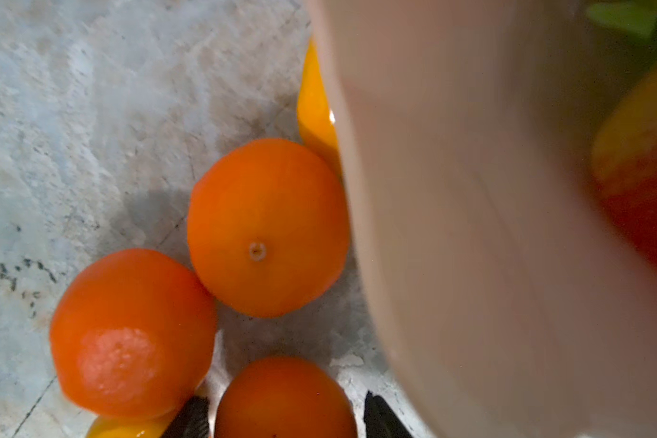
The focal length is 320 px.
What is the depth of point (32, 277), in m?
0.104
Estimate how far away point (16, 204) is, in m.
0.100
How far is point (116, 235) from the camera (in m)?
0.102
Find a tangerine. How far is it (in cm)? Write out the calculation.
Position in the image: (132, 333)
Opposite edges: (61, 300), (206, 372)
Apparent size = √((206 − 61)² + (372 − 300)²) = 162 px
Physical size ≈ 4.1 cm
Depth = focal length × physical size / apparent size = 320 × 4.1 / 162 = 8.1 cm
